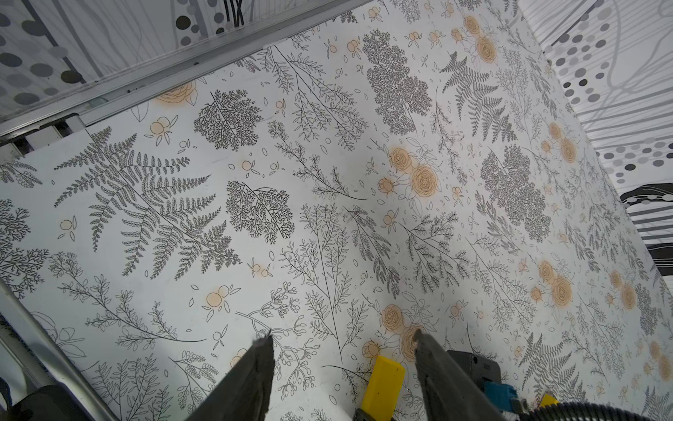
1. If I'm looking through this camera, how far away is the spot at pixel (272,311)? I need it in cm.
23.2
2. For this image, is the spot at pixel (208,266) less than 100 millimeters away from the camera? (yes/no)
no
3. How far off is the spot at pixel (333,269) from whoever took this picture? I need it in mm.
256
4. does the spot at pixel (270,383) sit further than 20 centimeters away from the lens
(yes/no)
no
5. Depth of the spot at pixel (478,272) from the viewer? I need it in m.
0.314
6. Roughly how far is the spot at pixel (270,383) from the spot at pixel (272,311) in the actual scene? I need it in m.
0.148
